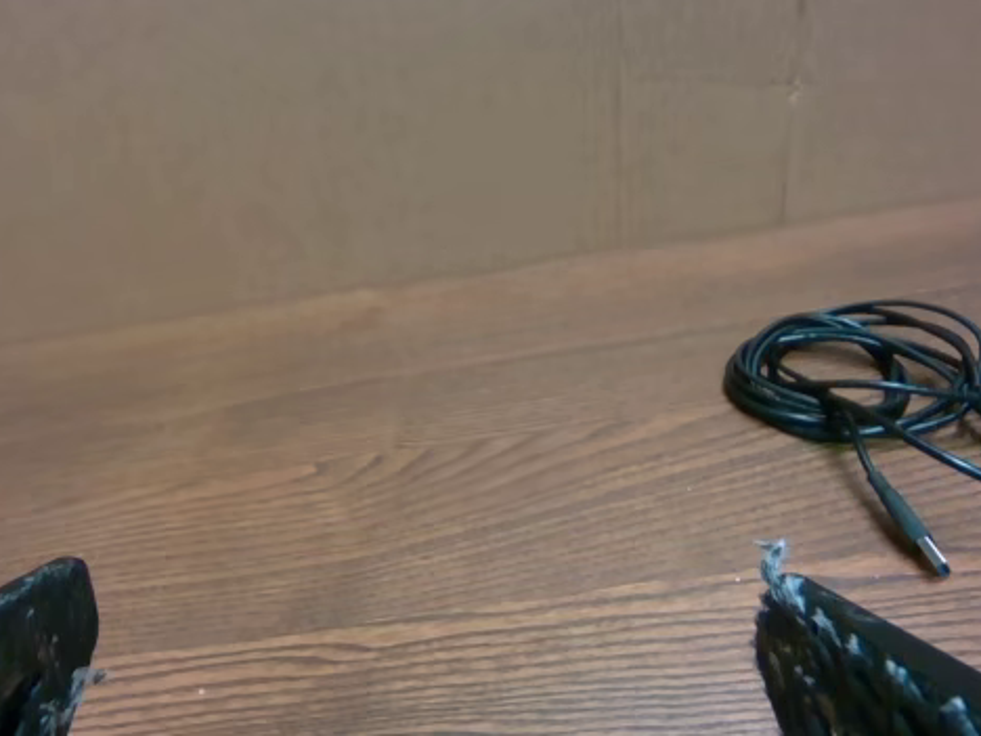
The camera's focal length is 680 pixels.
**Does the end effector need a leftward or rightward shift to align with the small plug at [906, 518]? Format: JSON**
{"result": "right"}

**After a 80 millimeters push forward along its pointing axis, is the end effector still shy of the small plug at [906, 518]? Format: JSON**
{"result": true}

